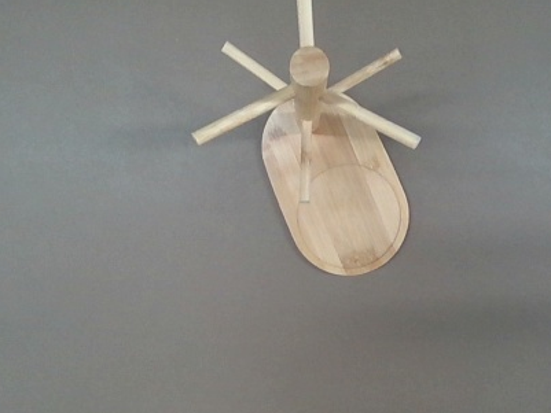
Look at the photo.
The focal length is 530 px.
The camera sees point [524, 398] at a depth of 61.8 cm.
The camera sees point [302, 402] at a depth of 63.2 cm.
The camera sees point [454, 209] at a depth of 61.5 cm.
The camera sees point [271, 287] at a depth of 62.9 cm.
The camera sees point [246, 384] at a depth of 63.5 cm.
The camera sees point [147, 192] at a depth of 63.2 cm.
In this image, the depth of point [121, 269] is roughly 63.7 cm.
